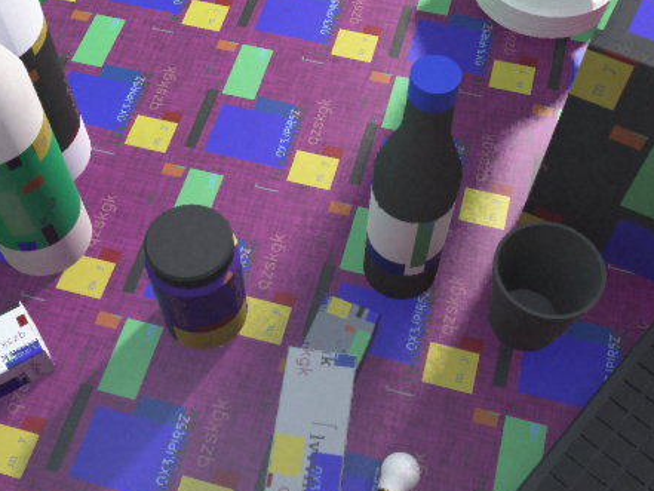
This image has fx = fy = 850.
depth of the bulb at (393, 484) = 58.5 cm
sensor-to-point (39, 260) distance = 66.9 cm
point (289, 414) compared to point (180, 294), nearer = Point (289, 414)
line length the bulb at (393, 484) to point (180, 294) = 19.7 cm
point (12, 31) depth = 58.6 cm
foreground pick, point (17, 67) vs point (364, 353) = Point (17, 67)
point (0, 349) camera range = 61.8 cm
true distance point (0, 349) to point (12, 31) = 22.8 cm
